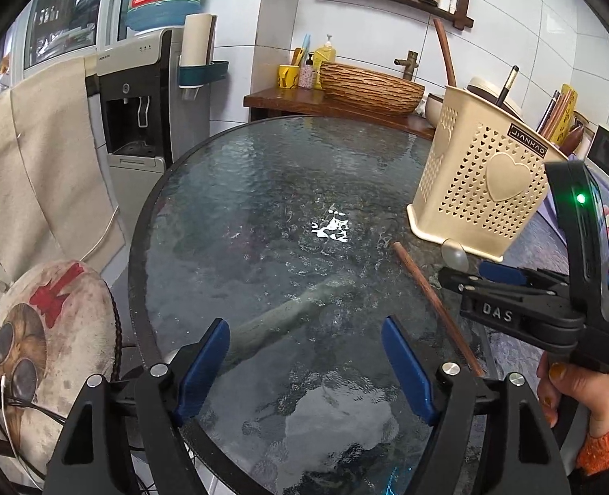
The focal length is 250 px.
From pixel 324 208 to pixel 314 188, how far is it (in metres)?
0.041

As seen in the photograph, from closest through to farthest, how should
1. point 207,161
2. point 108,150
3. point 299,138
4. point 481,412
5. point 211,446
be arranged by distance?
point 481,412, point 211,446, point 207,161, point 299,138, point 108,150

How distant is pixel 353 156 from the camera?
1.247 feet

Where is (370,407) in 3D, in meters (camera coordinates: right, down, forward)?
(0.039, 0.094, 0.122)

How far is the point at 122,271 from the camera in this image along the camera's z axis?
0.932m

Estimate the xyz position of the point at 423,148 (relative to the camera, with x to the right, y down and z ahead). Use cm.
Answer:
(28.3, -23.9, 51.5)

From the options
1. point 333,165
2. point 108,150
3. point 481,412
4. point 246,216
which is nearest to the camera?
point 481,412

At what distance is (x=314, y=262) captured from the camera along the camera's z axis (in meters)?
0.202

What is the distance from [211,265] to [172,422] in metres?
0.145

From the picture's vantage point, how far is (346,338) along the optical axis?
156 mm

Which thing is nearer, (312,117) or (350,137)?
(350,137)

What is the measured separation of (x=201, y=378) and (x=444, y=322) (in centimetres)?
17.3

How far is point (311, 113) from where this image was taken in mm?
698

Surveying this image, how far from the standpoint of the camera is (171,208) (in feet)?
0.750

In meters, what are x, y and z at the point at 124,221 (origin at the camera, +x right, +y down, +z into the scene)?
(-0.789, -0.120, 0.877)

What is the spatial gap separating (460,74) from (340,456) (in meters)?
1.353

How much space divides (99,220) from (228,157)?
821mm

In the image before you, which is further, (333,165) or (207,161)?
(333,165)

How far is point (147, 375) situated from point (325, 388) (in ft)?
0.332

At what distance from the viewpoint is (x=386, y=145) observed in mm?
459

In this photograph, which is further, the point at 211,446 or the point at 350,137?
the point at 350,137

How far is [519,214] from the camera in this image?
0.190 metres

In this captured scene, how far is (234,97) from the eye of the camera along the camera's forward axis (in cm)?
75.7
